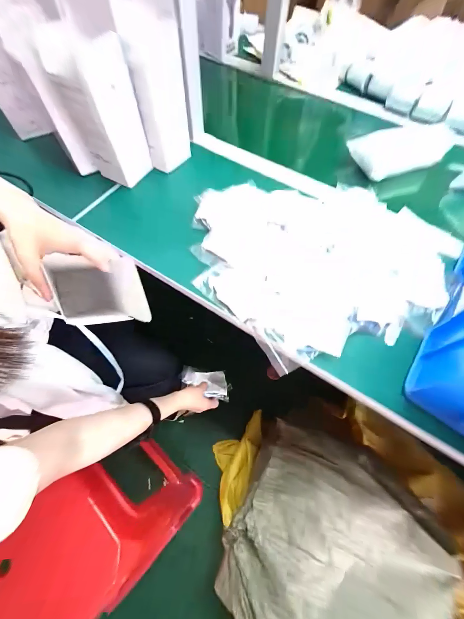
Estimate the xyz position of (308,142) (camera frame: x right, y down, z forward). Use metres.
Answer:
(0.219, -0.476, 0.715)

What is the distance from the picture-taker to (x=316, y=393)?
114.6cm

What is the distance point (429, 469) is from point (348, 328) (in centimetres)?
83.3

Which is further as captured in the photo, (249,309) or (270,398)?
(270,398)

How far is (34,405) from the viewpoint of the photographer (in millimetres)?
385

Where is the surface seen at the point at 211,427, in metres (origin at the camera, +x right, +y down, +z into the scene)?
(-0.092, 0.524, 1.112)

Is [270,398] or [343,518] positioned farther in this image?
[270,398]

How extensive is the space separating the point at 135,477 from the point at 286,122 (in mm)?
1248

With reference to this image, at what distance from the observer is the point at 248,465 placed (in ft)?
2.828

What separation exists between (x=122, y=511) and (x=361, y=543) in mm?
519

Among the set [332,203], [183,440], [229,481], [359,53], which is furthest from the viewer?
[183,440]

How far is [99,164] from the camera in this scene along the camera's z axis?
1.496ft

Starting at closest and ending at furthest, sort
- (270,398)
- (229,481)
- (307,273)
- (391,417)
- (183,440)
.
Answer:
(391,417)
(307,273)
(229,481)
(183,440)
(270,398)

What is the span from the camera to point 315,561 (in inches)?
20.51

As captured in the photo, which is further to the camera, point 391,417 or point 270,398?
point 270,398

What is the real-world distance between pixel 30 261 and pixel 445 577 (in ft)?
3.005

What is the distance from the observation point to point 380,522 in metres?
0.528

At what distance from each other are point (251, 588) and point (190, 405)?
0.412m

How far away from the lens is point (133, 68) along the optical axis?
14.16 inches

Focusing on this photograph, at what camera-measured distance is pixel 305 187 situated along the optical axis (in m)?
0.486

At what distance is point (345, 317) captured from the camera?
353mm

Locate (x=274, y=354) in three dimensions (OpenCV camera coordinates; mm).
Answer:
(60, 63, 350)

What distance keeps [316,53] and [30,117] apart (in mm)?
710
